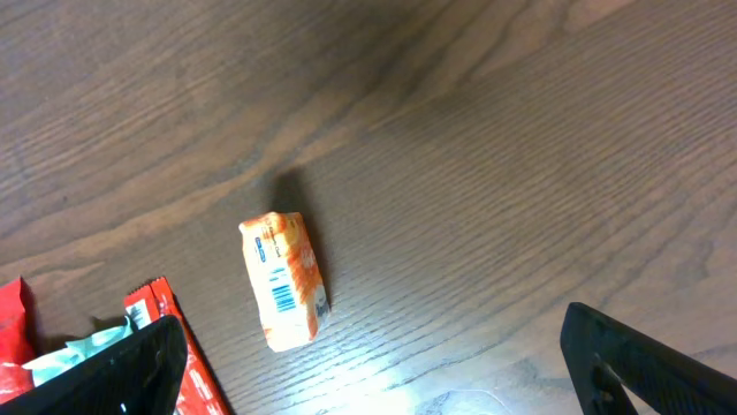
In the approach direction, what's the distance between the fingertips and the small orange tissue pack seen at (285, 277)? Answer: The along-axis distance from the fingertips to the small orange tissue pack seen at (285, 277) works out to 97 millimetres.
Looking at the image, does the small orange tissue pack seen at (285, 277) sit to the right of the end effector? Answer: No
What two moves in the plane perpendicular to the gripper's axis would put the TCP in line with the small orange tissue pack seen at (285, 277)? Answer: The sideways and vertical offset from the gripper's axis to the small orange tissue pack seen at (285, 277) is 44 millimetres left and 49 millimetres down.
